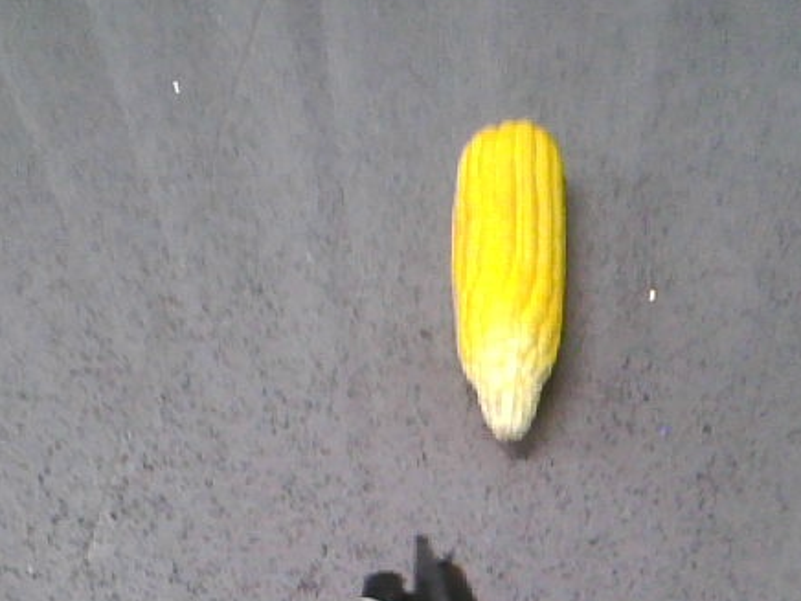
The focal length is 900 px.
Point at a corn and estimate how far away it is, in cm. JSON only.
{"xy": [507, 208], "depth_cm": 39.6}
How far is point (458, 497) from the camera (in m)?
0.348
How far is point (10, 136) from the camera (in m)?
0.532
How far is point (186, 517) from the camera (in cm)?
34.6
